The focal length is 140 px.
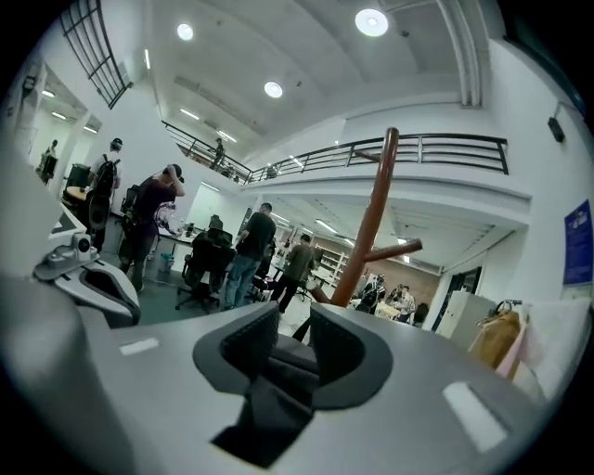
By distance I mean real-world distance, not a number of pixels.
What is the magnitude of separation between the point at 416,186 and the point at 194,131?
10.766 m

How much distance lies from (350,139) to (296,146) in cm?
310.5

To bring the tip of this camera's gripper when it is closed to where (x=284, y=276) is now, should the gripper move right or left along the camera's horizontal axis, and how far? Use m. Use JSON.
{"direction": "left", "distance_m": 0.163}

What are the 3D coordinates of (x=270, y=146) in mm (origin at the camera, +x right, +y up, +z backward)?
(-1118, 4089, -5795)

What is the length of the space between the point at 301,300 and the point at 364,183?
338.0 centimetres

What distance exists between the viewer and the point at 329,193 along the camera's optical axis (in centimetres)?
237.2

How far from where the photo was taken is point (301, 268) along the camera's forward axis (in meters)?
2.224

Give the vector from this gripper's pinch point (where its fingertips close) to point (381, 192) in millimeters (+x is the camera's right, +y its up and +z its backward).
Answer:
(171, 133, -128)

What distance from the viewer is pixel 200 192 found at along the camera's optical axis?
593.6 centimetres

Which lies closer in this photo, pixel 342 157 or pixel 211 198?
pixel 342 157

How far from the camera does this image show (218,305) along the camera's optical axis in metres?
2.006

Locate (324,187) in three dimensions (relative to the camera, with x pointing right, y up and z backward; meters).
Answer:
(0.550, 0.873, -2.507)

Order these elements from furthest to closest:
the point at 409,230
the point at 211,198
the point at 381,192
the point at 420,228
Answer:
1. the point at 211,198
2. the point at 409,230
3. the point at 420,228
4. the point at 381,192

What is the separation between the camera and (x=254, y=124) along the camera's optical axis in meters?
5.577

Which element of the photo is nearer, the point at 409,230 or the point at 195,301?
the point at 195,301

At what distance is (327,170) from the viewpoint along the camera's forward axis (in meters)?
2.480

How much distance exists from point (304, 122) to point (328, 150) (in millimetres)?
2160

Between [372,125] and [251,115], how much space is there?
5.394m

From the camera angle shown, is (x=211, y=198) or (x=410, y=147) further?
(x=211, y=198)

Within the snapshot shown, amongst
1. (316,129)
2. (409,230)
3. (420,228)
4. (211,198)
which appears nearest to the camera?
(420,228)

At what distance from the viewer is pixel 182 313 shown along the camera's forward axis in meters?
1.447

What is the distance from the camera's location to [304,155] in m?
3.593

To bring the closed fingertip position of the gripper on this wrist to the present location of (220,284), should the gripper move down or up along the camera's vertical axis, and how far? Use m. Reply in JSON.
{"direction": "down", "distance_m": 0.643}

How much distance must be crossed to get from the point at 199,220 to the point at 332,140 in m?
6.907

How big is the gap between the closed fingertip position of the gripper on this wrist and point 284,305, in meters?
2.541

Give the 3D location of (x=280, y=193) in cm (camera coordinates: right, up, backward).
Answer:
(-36.9, 108.2, -357.6)

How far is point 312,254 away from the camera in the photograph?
2.314m
